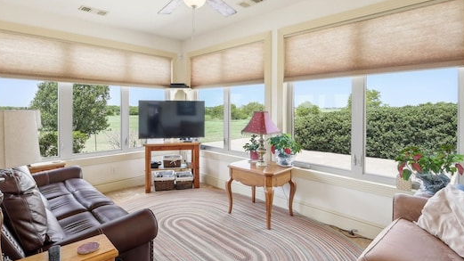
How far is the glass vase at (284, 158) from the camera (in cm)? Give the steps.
Opposite edges: (274, 154), (294, 160)
Real size ≈ 25.1 cm
Size in the image = √((294 − 274)² + (160 − 154)²) = 21 px
Focal length ≈ 250 px
Distance = focal length × real size / size in the image = 250 × 25.1 / 21 = 298.8 cm
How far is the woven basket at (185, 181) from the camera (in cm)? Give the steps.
Opposite edges: (184, 170), (184, 189)
Real size ≈ 31.5 cm
Size in the image = 189 − 170 = 19 px
Distance = focal length × real size / size in the image = 250 × 31.5 / 19 = 414.5 cm
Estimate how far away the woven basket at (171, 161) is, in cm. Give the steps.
Opposite edges: (162, 161), (182, 161)
Real size ≈ 33.2 cm
Size in the image = 182 − 162 = 20 px
Distance = focal length × real size / size in the image = 250 × 33.2 / 20 = 415.0 cm
